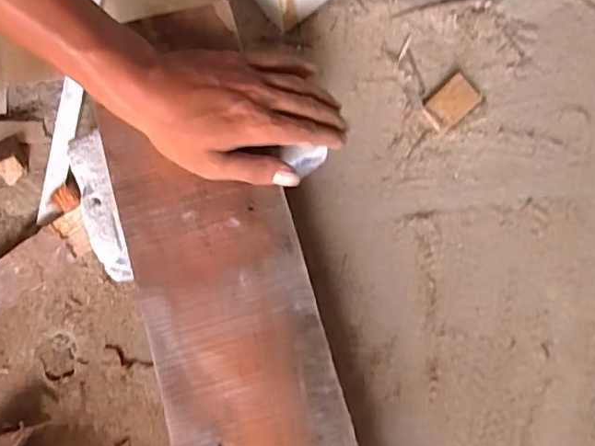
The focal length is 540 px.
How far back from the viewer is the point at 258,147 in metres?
0.383

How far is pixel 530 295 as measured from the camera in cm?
49.6

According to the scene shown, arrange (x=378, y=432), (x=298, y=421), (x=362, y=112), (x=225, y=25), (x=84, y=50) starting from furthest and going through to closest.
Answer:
(x=362, y=112)
(x=378, y=432)
(x=225, y=25)
(x=298, y=421)
(x=84, y=50)

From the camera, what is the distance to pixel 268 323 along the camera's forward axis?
37.7 cm

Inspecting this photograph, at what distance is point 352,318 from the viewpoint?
0.476 meters

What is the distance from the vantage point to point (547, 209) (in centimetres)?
51.2

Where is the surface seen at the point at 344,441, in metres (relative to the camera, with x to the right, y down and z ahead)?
(0.030, 0.146, 0.372)

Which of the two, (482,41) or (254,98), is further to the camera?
(482,41)

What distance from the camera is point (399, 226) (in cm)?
49.3

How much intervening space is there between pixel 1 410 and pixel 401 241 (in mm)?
371

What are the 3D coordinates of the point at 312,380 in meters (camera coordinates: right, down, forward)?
(0.009, 0.107, 0.375)

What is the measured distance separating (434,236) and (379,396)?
14.6cm

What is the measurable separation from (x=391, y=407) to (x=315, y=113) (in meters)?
0.250

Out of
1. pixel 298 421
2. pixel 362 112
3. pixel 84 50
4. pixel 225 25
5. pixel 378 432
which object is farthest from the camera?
pixel 362 112

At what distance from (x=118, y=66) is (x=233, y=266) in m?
0.156

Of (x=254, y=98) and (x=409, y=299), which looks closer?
(x=254, y=98)

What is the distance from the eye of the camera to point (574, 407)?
48.4cm

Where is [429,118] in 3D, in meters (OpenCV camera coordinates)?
(0.120, -0.097, 0.511)

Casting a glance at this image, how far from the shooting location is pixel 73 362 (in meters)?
0.447

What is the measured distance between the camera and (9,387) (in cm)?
43.6

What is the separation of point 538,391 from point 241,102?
34.5 centimetres

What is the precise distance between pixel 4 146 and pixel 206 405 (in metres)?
0.291

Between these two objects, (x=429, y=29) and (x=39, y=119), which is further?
(x=429, y=29)
